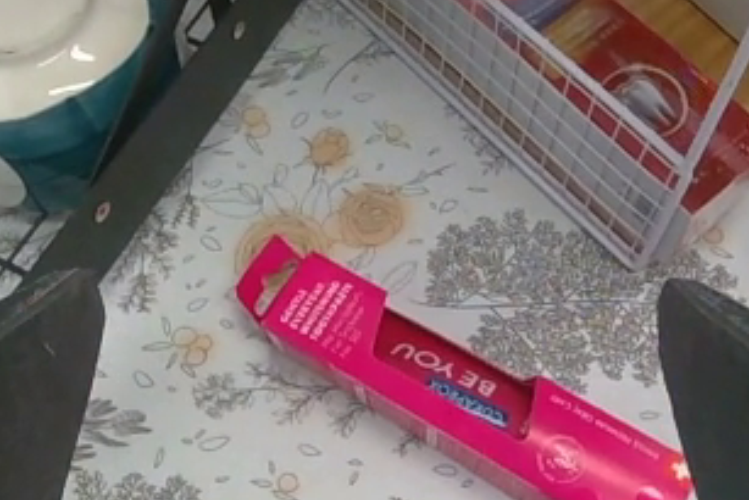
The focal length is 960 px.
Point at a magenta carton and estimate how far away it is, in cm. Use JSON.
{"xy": [564, 457], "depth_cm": 32.2}
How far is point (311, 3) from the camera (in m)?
0.466
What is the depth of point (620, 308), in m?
0.388
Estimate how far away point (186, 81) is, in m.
0.367
